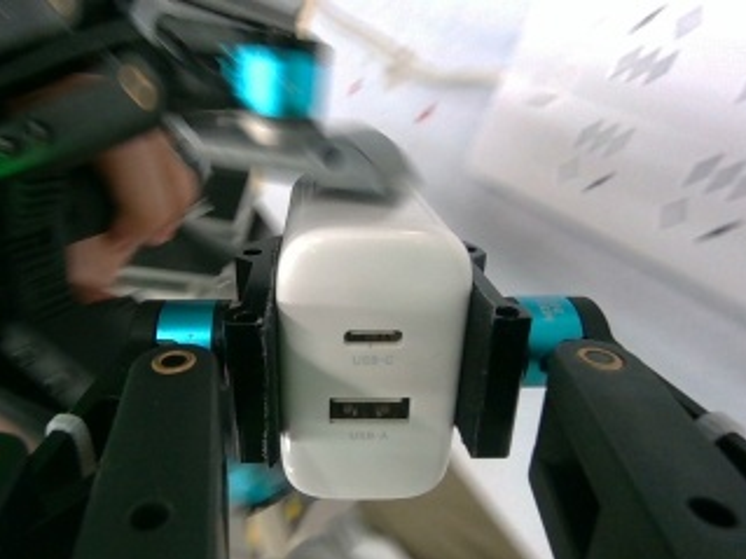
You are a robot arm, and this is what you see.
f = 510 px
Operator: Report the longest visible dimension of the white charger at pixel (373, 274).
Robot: 2.1 in
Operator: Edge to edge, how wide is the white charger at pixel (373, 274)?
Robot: 1.2 in
